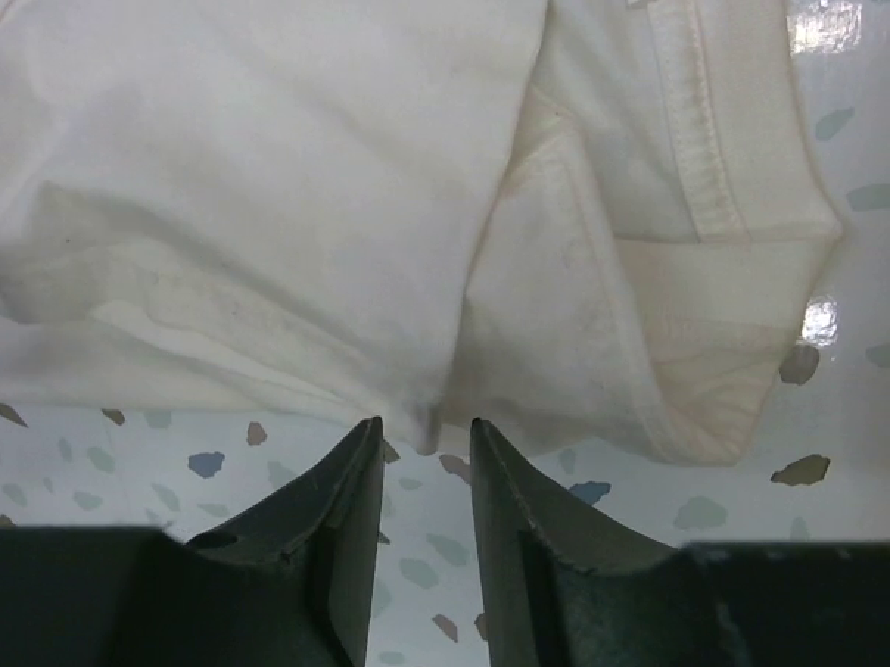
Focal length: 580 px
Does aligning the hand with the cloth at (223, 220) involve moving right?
no
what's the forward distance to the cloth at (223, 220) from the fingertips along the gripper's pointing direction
around 5.9 cm
